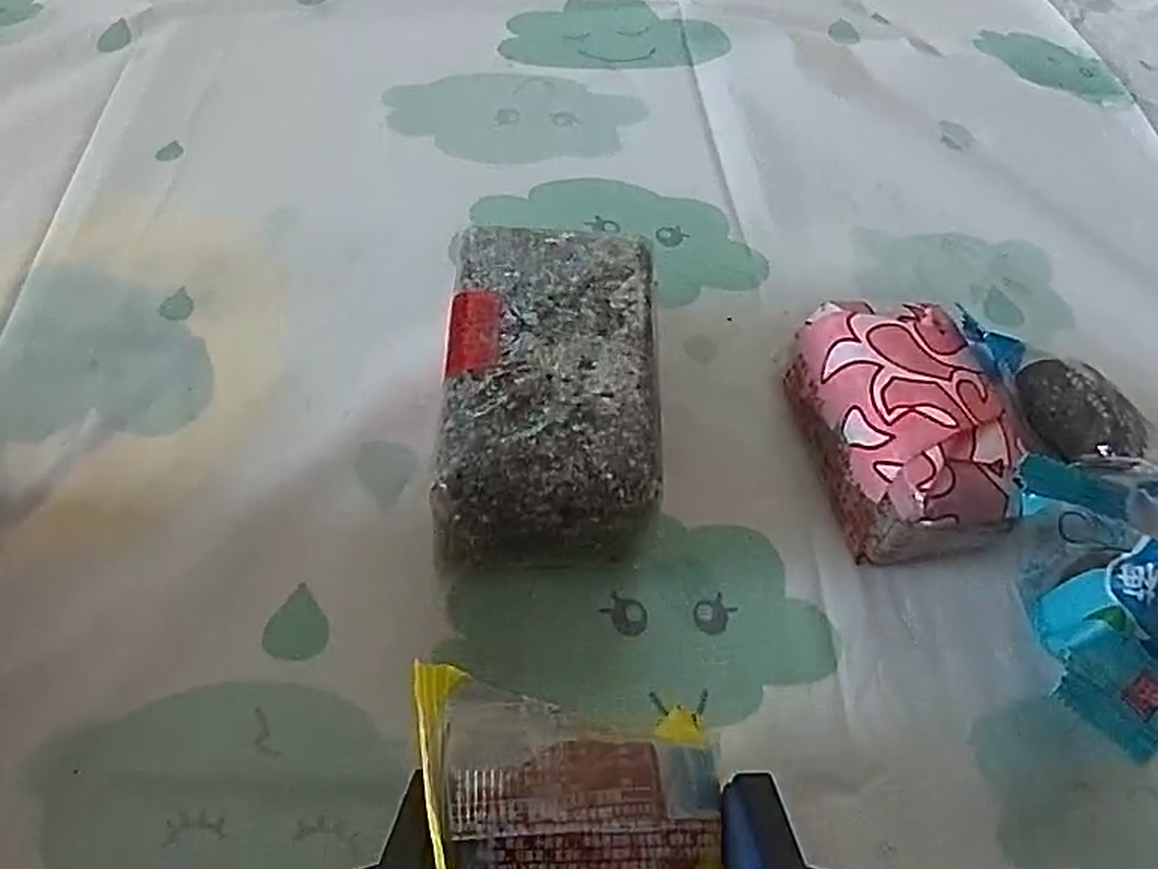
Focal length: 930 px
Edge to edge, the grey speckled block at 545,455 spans 3.5 cm.
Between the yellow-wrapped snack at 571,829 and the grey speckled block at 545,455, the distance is 5.8 cm.
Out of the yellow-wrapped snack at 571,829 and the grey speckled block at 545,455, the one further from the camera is the grey speckled block.
